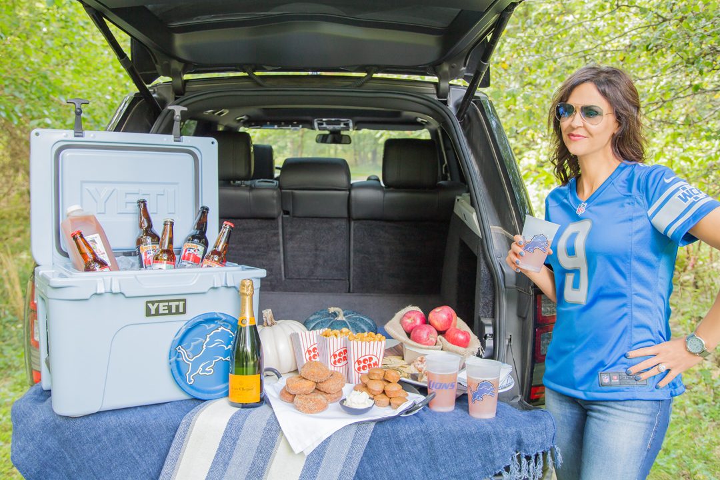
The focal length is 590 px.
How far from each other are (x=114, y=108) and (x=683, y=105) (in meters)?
5.82

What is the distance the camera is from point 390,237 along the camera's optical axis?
3.41 metres

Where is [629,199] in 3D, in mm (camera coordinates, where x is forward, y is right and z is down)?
(1535, 696, -106)

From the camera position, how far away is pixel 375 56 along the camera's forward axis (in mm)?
2305

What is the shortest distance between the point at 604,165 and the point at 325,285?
2081 mm

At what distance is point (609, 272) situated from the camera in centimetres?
153

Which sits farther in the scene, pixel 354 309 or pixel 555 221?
pixel 354 309

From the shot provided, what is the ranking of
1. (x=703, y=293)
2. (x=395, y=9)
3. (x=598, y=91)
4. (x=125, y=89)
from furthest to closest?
1. (x=125, y=89)
2. (x=703, y=293)
3. (x=395, y=9)
4. (x=598, y=91)

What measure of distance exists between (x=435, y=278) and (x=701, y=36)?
2484mm

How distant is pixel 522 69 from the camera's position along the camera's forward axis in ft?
21.6

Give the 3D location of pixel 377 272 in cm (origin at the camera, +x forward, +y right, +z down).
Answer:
(344, 10, 19)

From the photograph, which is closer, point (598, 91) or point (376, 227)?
point (598, 91)

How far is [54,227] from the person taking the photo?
74.7 inches

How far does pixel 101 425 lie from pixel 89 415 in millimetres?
48

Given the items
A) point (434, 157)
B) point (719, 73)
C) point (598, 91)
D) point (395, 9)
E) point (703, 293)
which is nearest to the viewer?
point (598, 91)

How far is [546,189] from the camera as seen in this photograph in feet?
20.6

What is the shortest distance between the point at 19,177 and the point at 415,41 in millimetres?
6562

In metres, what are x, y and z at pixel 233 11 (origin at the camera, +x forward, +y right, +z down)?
(2.01, -0.43, -0.77)

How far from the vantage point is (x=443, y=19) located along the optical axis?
2.09 metres

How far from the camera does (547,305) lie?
185cm

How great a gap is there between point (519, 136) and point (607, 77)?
20.6 ft

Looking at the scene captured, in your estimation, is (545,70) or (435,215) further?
(545,70)

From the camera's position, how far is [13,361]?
4828mm
